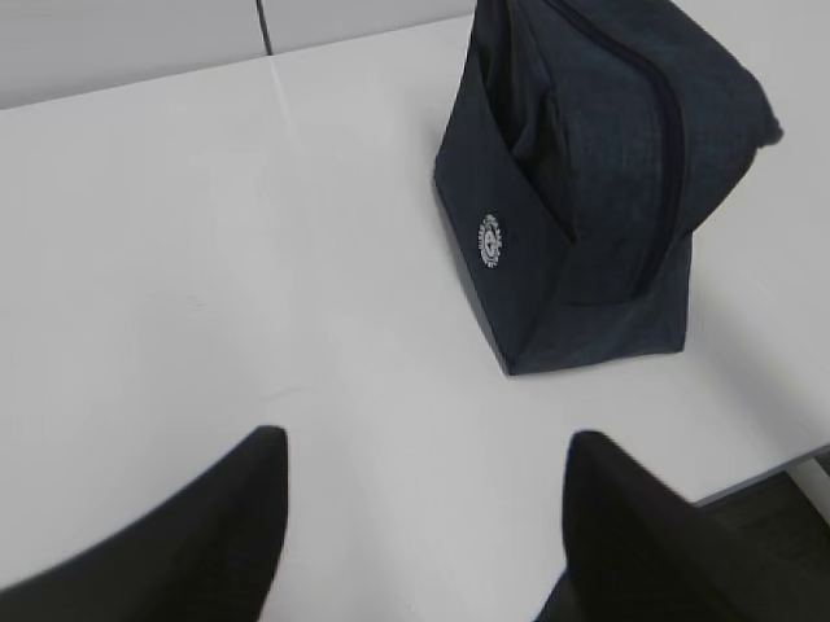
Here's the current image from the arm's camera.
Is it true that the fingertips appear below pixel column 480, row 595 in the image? no
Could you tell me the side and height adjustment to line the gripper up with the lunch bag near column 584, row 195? 0.079 m to the right; 0.004 m up
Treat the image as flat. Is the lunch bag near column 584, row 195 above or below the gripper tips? above
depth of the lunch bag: 0.312 m
